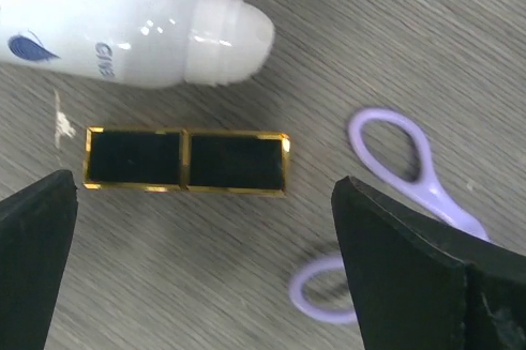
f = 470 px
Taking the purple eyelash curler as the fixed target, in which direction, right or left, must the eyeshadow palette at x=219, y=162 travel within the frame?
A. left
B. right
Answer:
B.
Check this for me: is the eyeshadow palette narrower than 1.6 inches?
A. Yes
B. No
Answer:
A.
